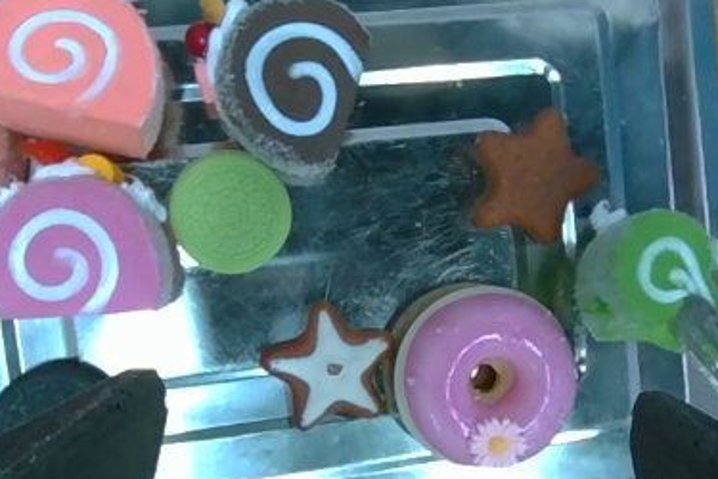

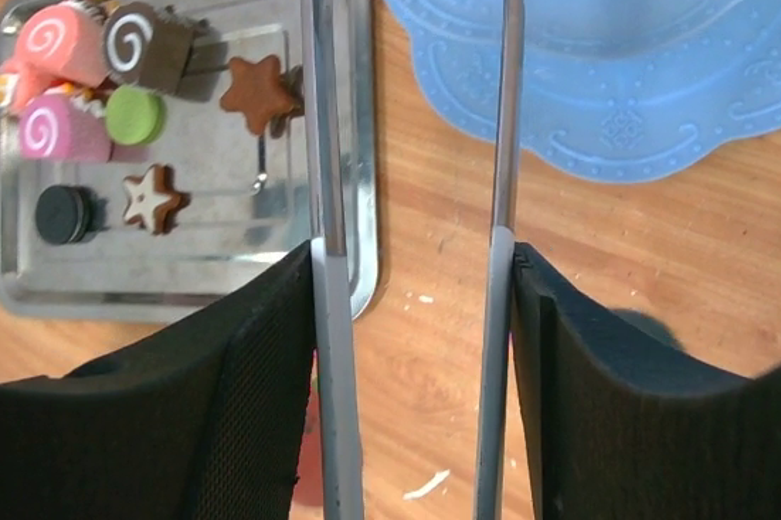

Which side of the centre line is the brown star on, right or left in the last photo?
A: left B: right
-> A
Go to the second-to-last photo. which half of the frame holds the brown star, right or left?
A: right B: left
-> A
